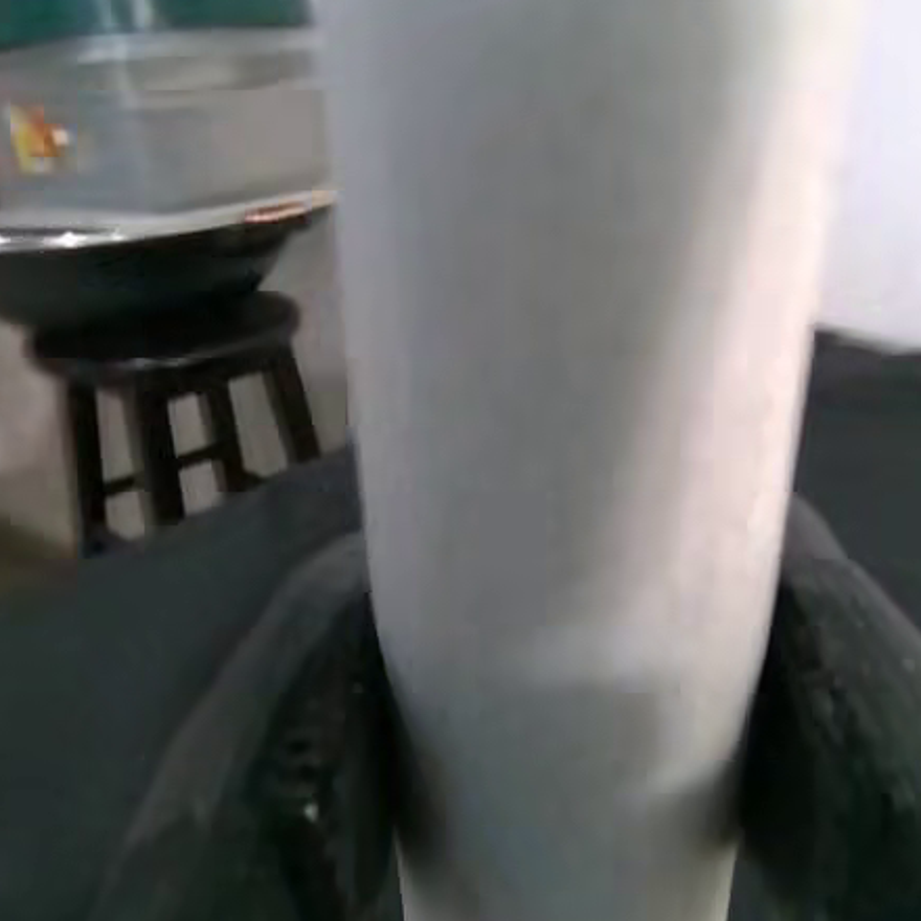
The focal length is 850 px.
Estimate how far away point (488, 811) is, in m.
0.067
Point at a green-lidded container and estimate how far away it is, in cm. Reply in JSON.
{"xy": [126, 63], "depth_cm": 51.8}
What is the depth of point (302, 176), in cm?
69.2
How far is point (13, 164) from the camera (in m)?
0.607
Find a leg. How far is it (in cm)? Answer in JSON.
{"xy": [574, 375], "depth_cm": 5.3}
